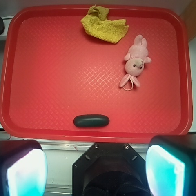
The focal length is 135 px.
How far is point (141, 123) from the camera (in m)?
0.293
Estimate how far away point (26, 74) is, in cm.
30.7
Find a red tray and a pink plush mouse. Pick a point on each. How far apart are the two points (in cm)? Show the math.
Red tray: pixel (48, 81), depth ≈ 30.5 cm
Pink plush mouse: pixel (135, 61), depth ≈ 28.4 cm
Difference in the image plane ≈ 19.3 cm
Depth difference = 30.5 − 28.4 = 2.1 cm
Total distance = √(difference in the image plane² + depth difference²) = √(19.3² + 2.1²) = 19.4 cm
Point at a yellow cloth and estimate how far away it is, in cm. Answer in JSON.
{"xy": [103, 26], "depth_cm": 29.4}
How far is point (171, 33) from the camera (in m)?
0.315
